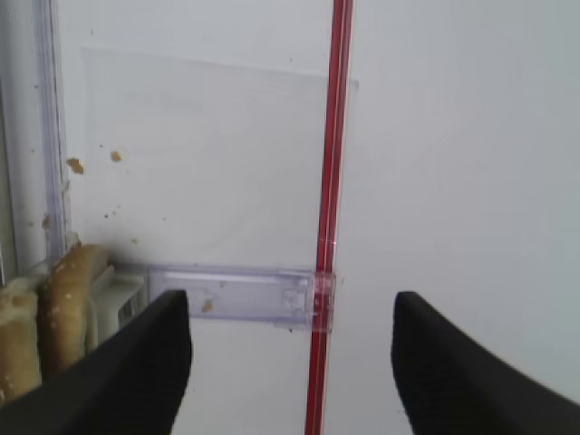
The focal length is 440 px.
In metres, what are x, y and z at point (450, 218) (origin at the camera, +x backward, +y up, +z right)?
(-0.266, -0.009, 0.095)

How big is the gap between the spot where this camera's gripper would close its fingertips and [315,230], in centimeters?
15.1

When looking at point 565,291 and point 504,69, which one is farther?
point 565,291

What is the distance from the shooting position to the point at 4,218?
267 mm

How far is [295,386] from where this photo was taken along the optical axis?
29.4 centimetres

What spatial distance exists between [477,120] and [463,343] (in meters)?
0.19

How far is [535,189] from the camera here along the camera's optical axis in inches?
10.29

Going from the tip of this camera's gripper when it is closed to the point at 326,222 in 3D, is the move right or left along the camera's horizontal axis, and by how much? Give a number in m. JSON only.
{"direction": "right", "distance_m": 0.021}

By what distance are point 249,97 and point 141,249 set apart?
0.11 m

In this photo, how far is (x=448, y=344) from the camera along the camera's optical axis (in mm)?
88

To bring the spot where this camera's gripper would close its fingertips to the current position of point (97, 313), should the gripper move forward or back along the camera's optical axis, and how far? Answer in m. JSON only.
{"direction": "forward", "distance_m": 0.108}

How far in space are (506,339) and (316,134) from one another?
0.18 metres

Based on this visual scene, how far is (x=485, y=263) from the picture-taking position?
0.893 feet

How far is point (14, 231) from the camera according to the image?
272 mm

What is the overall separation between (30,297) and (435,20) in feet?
0.79

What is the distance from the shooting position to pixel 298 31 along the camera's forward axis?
0.24 meters

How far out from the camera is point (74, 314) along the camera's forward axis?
0.20 m

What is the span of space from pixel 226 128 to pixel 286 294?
0.359 feet

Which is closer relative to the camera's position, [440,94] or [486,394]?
[486,394]

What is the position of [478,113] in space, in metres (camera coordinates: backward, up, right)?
(-0.252, 0.051, 0.106)

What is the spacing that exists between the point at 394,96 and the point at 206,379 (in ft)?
0.70

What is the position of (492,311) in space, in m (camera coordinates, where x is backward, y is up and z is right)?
(-0.279, -0.067, 0.125)

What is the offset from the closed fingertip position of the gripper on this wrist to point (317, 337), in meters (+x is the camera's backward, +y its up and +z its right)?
(-0.166, -0.053, 0.016)

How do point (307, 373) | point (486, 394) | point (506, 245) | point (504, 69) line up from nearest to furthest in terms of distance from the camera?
point (486, 394) → point (504, 69) → point (506, 245) → point (307, 373)

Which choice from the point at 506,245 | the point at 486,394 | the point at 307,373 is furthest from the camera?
the point at 307,373

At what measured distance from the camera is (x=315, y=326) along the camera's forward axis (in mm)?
283
